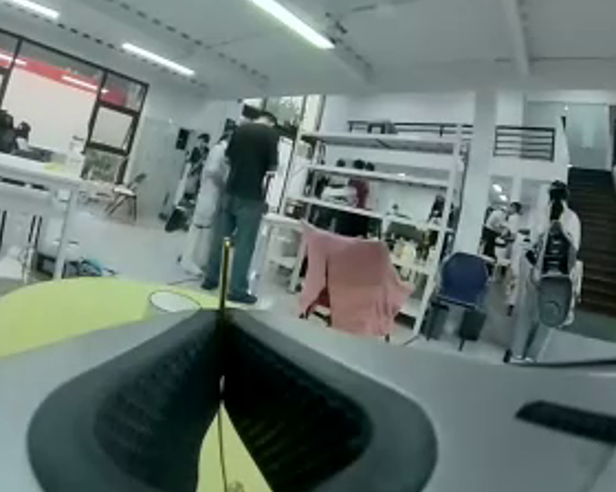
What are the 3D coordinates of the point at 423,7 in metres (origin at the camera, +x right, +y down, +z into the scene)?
(1.314, -2.291, 2.848)

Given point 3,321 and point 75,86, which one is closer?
point 3,321

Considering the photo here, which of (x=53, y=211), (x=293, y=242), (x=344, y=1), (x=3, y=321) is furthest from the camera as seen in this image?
(x=293, y=242)

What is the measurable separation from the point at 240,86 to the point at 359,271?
172.11 inches

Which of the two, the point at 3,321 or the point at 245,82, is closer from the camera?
the point at 3,321

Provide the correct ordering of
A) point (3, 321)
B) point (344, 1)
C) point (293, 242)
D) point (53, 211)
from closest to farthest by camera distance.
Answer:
point (3, 321), point (53, 211), point (344, 1), point (293, 242)

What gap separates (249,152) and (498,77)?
10.786 ft

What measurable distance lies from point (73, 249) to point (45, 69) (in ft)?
11.77

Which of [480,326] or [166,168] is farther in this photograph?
[166,168]

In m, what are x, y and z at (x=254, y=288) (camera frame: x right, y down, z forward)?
(-0.575, 0.481, 3.729)

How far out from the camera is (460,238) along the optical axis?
13.140 ft

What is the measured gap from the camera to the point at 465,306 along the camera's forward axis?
11.858 ft

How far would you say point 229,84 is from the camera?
16.791ft

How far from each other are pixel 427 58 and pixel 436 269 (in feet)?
8.77

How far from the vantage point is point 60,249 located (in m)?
1.80

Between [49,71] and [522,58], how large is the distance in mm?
6361

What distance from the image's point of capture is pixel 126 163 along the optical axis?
15.792 feet

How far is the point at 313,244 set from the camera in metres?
2.31

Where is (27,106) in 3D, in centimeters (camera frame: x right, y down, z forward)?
(-417.0, -190.2, 353.2)

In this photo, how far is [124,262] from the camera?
3007mm

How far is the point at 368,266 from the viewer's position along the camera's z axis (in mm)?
2168

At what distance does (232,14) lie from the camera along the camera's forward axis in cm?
337.9

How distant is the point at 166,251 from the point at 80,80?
3.11 meters
